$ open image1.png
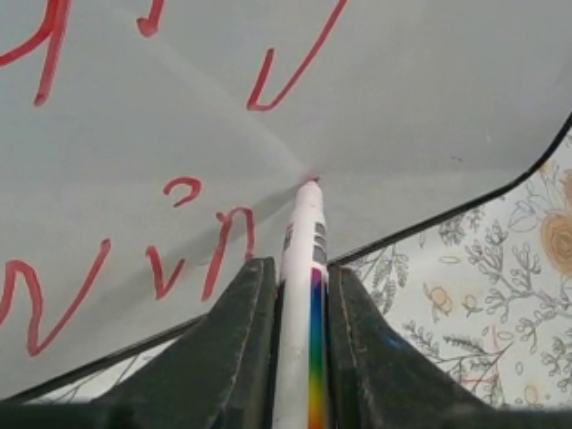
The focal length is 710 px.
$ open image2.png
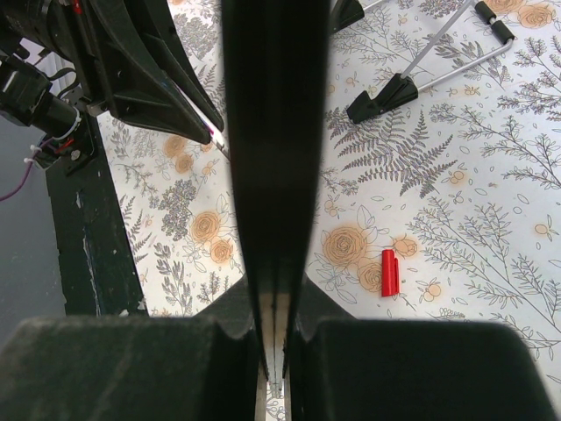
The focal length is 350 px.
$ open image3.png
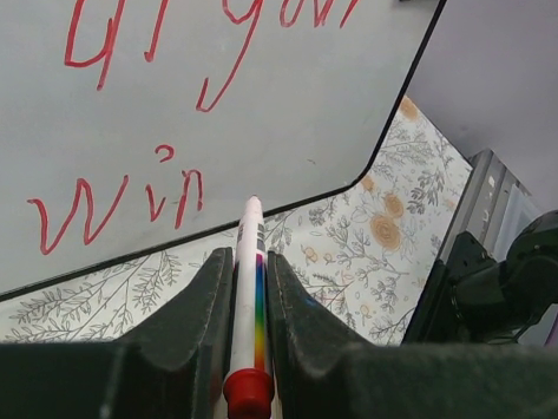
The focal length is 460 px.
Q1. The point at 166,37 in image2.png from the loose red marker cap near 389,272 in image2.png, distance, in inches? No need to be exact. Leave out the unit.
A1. 10

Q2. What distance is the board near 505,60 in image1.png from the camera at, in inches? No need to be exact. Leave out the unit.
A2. 9

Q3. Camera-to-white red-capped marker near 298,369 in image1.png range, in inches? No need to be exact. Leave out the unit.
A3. 4

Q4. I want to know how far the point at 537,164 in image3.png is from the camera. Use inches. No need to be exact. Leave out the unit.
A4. 26

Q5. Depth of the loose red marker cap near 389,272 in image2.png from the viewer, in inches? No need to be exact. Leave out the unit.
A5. 12

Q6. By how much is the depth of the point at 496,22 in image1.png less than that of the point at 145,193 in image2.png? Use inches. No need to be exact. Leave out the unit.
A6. 11

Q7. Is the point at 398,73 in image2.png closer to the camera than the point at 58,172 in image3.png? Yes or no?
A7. No

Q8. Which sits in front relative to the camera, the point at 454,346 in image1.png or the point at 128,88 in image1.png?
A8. point at 128,88 in image1.png

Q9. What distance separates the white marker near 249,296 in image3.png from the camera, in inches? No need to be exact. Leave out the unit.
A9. 5

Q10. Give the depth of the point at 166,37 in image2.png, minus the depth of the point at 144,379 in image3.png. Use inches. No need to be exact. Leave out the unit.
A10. 8

